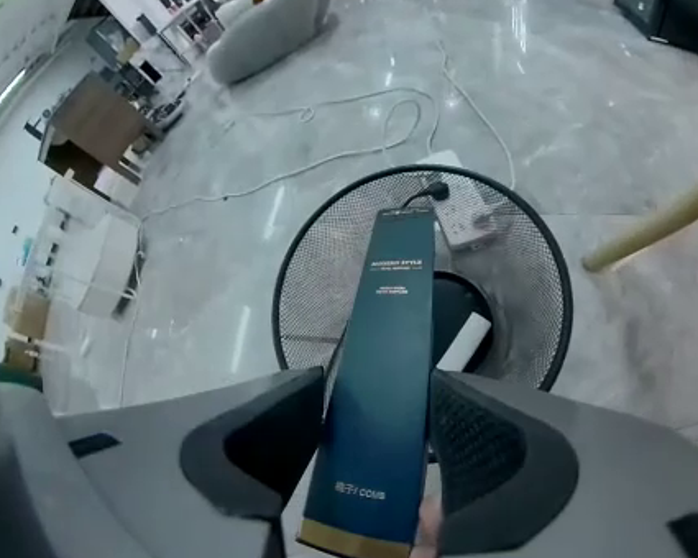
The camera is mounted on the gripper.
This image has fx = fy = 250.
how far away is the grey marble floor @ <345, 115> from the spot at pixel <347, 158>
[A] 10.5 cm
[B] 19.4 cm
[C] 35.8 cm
B

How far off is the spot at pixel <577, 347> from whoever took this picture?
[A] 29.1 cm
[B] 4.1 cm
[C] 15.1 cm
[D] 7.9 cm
A

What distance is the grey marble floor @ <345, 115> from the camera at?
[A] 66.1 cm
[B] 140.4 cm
A

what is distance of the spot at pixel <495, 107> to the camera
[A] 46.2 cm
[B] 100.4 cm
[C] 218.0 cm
A

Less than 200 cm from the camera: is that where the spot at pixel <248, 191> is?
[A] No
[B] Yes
B

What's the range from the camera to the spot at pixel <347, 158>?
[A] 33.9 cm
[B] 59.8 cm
B

